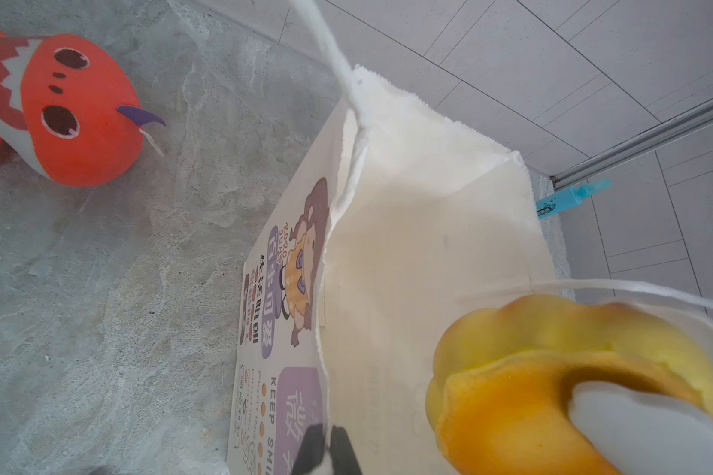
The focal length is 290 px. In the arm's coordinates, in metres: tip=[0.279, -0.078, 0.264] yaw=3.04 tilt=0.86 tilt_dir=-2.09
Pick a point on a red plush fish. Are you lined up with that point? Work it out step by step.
Red plush fish: at (41, 93)
Where the gripper would land if it went straight down: (280, 420)
Error right in the image ≈ -0.166 m
Error up in the image ≈ 0.215 m
Image right, in the arm's axes = (cos(yaw), sin(yaw)) = (cos(3.04), sin(3.04)) = (-0.995, 0.101)
Image up, in the arm's axes = (-sin(yaw), cos(yaw)) = (-0.101, -0.995)
Move = error right * image right + error up * image up = -0.166 * (-0.995, 0.101) + 0.215 * (-0.101, -0.995) = (0.143, -0.231) m
Goal = tip + move = (0.279, -0.078) + (0.143, -0.231) = (0.422, -0.309) m
Distance to move = sqrt(0.143^2 + (-0.231)^2) = 0.272 m
Lined up (within 0.02 m)? 0.272 >= 0.02, so no
